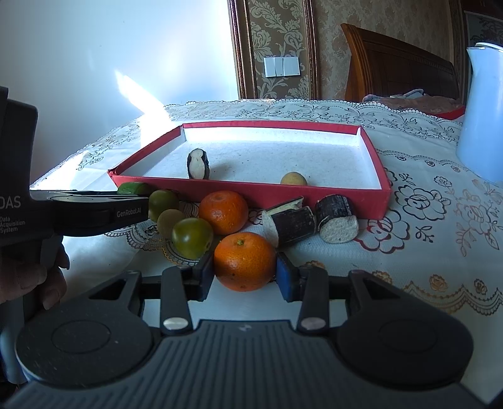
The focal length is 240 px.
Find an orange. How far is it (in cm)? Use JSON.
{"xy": [243, 257], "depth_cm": 12.4}
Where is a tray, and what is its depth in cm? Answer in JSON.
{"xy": [250, 155], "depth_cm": 33.5}
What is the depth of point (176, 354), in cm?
4.4
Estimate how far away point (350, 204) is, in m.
0.184
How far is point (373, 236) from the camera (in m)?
0.182
